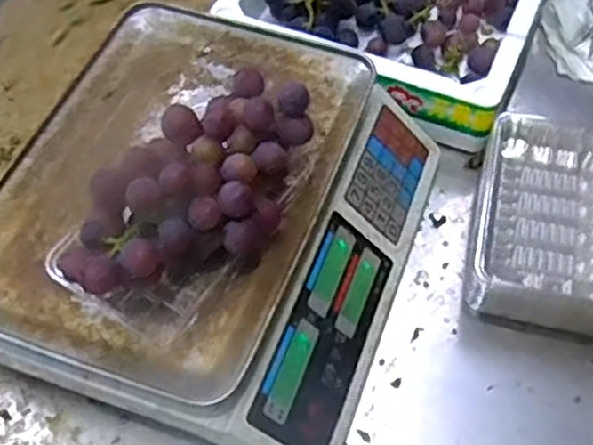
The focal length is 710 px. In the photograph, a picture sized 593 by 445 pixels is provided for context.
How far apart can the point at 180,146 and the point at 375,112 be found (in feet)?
0.689

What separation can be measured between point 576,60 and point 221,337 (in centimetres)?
51.9

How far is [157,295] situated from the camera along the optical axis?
509 millimetres

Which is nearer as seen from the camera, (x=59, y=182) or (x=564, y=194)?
(x=59, y=182)

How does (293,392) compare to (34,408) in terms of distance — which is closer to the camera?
(293,392)

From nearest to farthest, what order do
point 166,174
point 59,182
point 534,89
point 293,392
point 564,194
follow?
point 166,174 < point 293,392 < point 59,182 < point 564,194 < point 534,89

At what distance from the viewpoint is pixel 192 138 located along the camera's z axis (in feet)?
1.622

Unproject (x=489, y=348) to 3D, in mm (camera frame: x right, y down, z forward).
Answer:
(163, 106, 592)

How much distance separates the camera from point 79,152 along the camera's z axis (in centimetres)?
58.4

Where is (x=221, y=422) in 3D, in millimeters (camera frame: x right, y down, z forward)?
(-50, 133, 476)

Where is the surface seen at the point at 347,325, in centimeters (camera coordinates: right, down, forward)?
(4.0, 8.2, 56.4)

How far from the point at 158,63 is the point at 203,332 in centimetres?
26.8

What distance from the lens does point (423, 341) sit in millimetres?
595

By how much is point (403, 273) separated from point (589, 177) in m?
0.196

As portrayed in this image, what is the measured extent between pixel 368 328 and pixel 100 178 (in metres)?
0.247

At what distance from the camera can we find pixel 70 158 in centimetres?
58.1

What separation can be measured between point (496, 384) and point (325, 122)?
258 millimetres

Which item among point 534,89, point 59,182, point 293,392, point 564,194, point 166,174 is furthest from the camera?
point 534,89

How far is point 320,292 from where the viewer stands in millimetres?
548

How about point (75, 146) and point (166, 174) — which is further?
point (75, 146)

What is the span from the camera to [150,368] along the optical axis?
0.477 metres

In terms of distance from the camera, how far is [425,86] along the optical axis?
68.8cm

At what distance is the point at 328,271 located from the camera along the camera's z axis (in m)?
0.558
